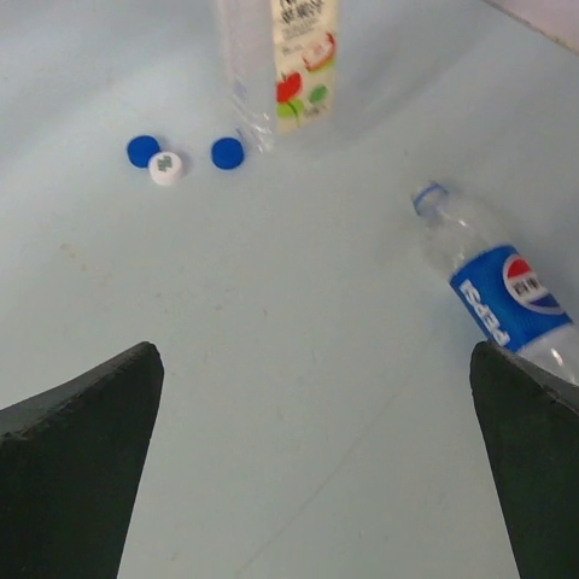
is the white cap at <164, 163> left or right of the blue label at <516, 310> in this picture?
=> left
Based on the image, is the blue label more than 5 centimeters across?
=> Yes.
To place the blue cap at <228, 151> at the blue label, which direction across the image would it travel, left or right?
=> right
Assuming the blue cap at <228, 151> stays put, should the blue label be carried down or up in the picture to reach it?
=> up
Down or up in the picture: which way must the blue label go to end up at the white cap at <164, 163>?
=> up
